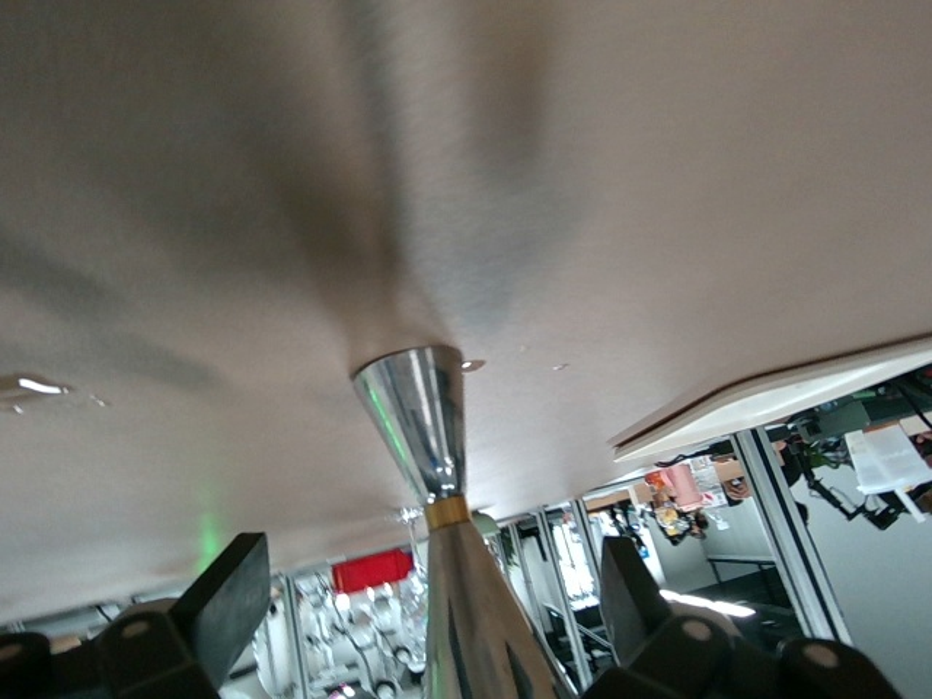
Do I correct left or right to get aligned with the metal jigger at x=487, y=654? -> Looks like right.
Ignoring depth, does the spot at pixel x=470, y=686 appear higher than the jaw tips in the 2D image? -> No.
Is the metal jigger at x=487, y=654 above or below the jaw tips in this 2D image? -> The metal jigger at x=487, y=654 appears below the jaw tips in the 2D image.
